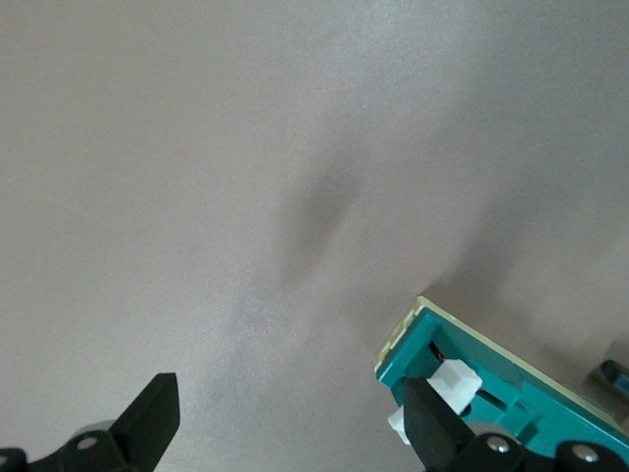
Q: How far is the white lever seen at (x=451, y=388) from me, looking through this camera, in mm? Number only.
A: 148
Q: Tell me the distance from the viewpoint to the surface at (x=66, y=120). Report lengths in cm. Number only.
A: 21.5
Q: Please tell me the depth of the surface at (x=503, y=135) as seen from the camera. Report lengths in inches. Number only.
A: 7.3
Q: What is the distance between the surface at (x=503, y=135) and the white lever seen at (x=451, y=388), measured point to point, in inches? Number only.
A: 4.6
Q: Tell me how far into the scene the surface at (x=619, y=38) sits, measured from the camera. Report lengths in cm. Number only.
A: 17.0
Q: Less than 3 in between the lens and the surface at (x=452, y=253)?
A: no
